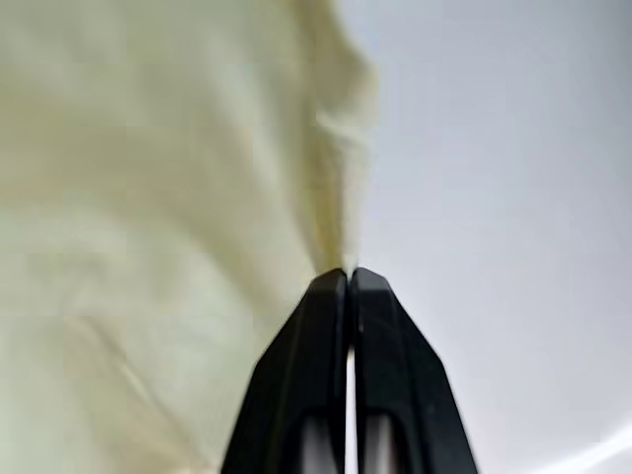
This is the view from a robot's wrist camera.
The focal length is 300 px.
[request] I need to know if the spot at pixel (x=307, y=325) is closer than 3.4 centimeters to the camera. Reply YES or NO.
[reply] NO
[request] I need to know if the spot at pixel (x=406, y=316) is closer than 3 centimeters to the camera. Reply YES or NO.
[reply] NO
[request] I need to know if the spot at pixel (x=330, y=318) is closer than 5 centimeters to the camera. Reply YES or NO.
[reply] NO
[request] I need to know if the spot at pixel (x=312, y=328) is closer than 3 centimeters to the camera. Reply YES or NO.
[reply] NO
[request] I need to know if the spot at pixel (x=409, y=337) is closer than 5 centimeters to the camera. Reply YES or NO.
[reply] NO
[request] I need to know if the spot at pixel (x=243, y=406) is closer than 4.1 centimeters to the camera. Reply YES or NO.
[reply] NO
